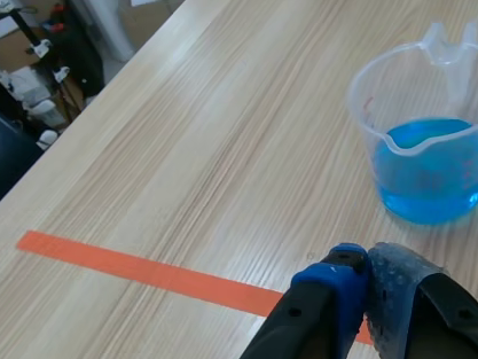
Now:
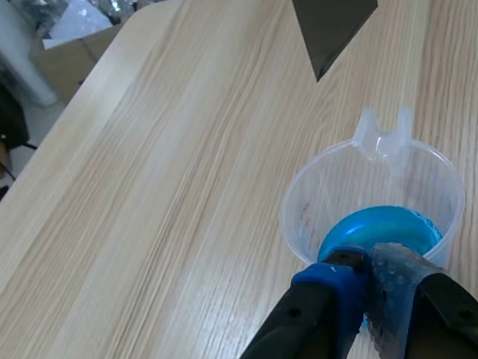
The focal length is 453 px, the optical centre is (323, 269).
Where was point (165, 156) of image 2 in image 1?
[242, 75]
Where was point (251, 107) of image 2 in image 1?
[326, 40]
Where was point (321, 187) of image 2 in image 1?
[386, 85]
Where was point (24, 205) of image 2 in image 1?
[112, 106]
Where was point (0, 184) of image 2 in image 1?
hidden
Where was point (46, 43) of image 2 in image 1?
[133, 0]
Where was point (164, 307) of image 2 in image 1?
[226, 193]
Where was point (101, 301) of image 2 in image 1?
[171, 184]
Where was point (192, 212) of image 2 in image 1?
[260, 121]
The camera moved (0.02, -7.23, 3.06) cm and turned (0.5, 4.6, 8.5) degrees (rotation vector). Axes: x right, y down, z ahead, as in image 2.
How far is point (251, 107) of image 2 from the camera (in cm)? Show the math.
In image 1: (326, 40)
Lens distortion: small
Without the rotation = (326, 40) rotated by (-0.5, -4.6, -8.5) degrees = (256, 48)
Shift in y = 48 - 107 = -59 px
Pixels from centre = 48 - 269 = -221 px
Depth = (focal length × move down - pixels from centre × move ahead) / shift = (453 × (-7.23) - (-221) × 3.06) / (-59) = (-3275.19 - (-676.26)) / (-59) = -2598.93 / (-59) = 44.0 cm
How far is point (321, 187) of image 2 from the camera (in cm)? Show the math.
In image 1: (386, 85)
Lens distortion: small
Without the rotation = (386, 85) rotated by (-0.5, -4.6, -8.5) degrees = (322, 86)
Shift in y = 86 - 187 = -101 px
Pixels from centre = 86 - 269 = -183 px
Depth = (focal length × move down - pixels from centre × move ahead) / shift = (453 × (-7.23) - (-183) × 3.06) / (-101) = (-3275.19 - (-559.98)) / (-101) = -2715.21 / (-101) = 26.9 cm
